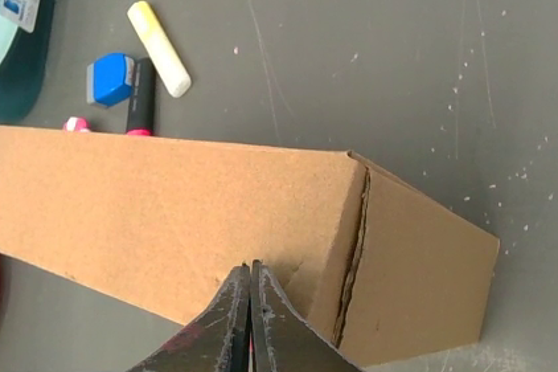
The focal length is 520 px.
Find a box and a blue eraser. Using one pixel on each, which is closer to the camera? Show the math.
Box: pixel (143, 220), depth ≈ 18.3 cm
Blue eraser: pixel (111, 72), depth ≈ 49.5 cm
Depths: 18.3 < 49.5
Answer: box
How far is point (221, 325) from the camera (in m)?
0.10
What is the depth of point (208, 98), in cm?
44.2
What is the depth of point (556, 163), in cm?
28.2
